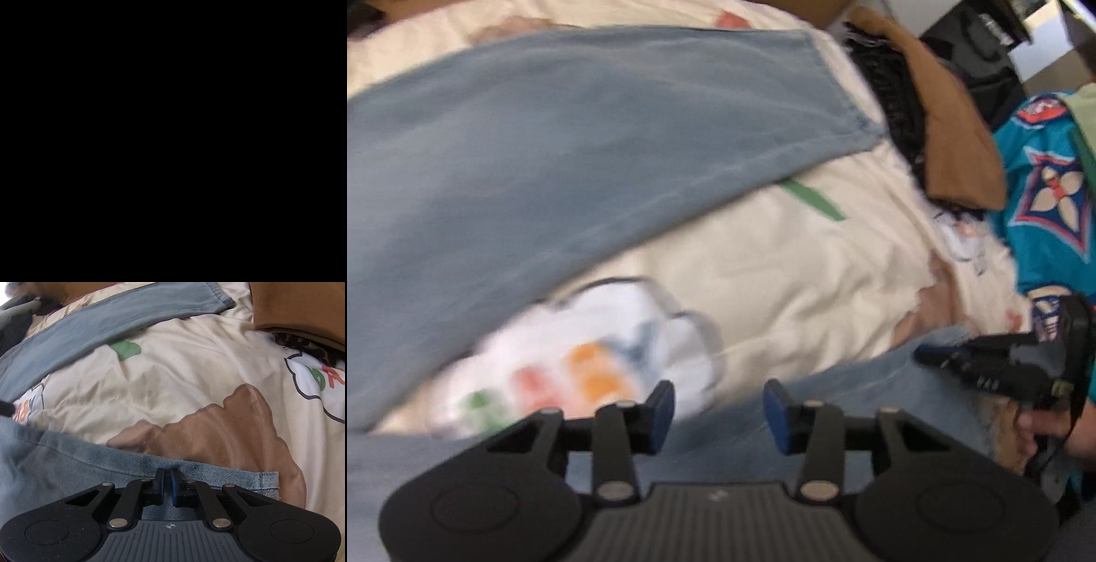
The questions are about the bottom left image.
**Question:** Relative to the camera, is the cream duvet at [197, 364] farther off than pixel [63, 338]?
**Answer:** Nope.

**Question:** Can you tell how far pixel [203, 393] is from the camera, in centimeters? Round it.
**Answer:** ~16 cm.

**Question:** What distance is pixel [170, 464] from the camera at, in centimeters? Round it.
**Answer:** ~15 cm.

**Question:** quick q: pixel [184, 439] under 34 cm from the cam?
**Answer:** Yep.

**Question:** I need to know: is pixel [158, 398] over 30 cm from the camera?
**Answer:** Nope.

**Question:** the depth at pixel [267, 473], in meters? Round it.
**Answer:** ~0.13 m.

